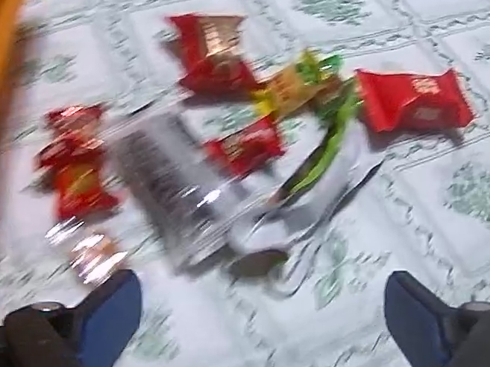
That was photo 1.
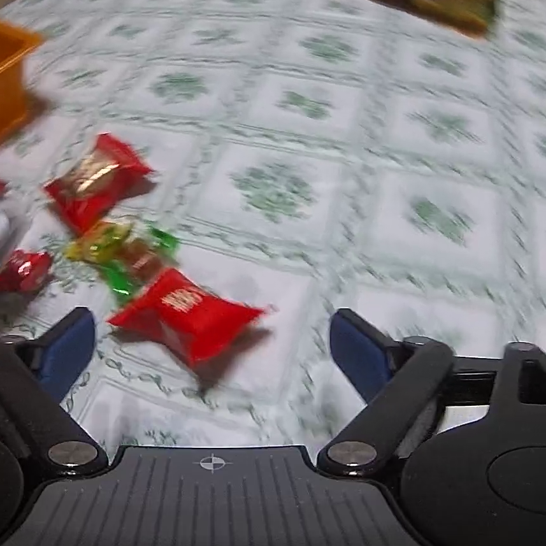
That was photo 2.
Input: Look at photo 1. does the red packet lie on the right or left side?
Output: Right.
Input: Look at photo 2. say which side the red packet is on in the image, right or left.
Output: Left.
